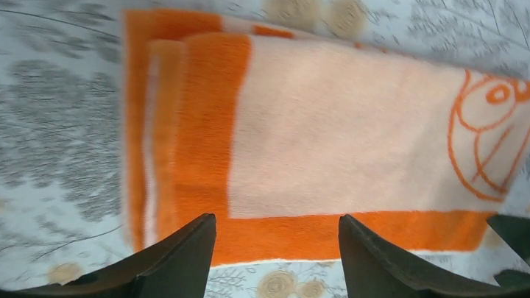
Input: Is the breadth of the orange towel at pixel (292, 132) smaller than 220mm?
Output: yes
